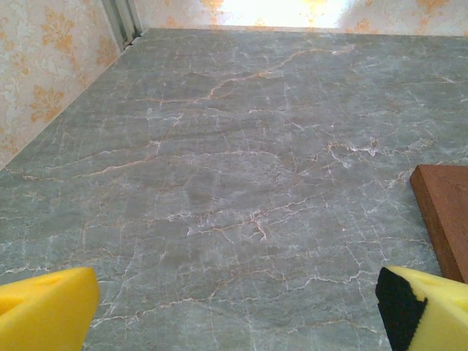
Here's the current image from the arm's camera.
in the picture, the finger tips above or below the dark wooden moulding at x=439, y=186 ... Below.
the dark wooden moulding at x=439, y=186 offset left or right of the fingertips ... 12.9 centimeters right.
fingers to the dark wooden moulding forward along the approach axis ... 9.1 centimeters.
